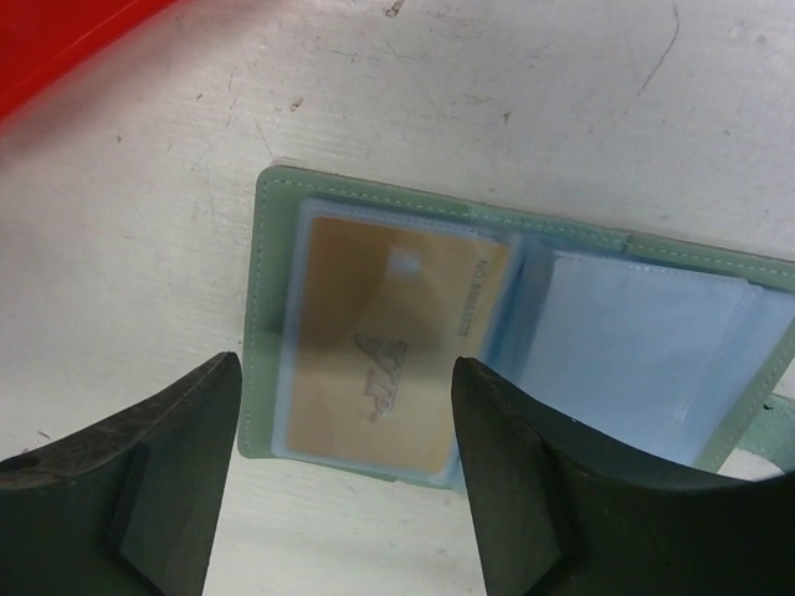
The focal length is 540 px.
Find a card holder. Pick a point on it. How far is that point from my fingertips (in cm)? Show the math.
Where the fingertips would meet: at (343, 363), depth: about 14.9 cm
Card holder: at (642, 328), depth: about 15.5 cm
Ahead = object depth - fingertip depth = 15.5 - 14.9 = 0.6 cm
Right of the fingertips: about 8.6 cm
Down from the fingertips: about -0.9 cm
Distance = sqrt(ahead^2 + right^2 + down^2) = sqrt(0.6^2 + 8.6^2 + (-0.9)^2) = 8.7 cm
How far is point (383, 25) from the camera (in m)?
0.131
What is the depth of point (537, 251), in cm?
15.0
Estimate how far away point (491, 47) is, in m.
0.131
